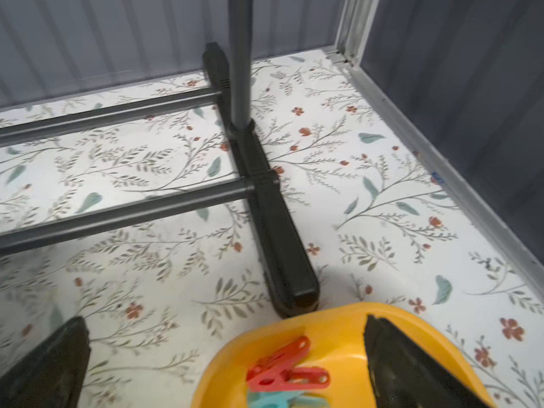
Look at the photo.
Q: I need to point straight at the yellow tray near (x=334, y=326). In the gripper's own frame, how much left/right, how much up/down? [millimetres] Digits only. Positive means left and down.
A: -69, 87
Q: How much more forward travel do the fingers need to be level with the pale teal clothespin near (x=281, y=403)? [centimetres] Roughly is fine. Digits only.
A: 5
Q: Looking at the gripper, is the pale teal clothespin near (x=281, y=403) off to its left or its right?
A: right
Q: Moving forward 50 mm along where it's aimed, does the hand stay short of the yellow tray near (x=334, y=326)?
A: yes
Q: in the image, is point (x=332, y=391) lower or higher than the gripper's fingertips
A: lower
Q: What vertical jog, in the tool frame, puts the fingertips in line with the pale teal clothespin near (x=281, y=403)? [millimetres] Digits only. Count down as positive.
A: 138
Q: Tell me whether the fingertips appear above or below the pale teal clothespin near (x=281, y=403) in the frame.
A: above
